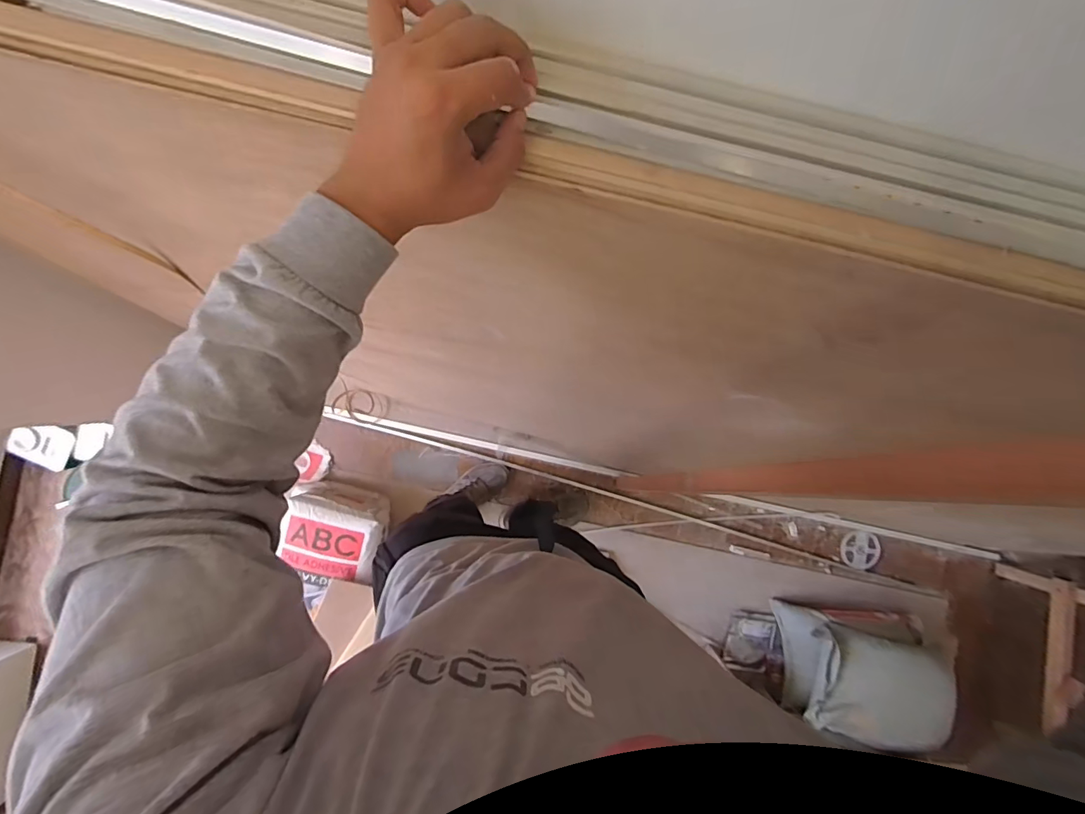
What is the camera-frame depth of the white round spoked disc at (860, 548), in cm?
156.8
